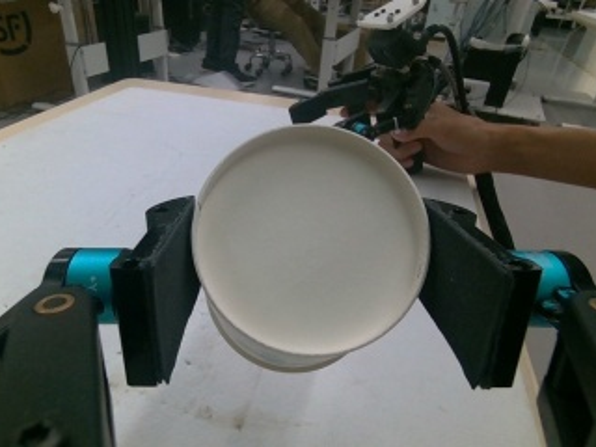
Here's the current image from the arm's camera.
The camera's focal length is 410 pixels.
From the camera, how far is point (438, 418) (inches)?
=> Around 8.2 inches.
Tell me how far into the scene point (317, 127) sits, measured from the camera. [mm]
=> 102 millimeters, roughly.
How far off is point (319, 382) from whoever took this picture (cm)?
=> The camera is 21.7 centimeters from point (319, 382).
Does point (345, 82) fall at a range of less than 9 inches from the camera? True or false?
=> False.
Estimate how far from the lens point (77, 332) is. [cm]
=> Approximately 5.9 centimeters.
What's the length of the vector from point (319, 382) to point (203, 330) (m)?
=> 0.073 meters
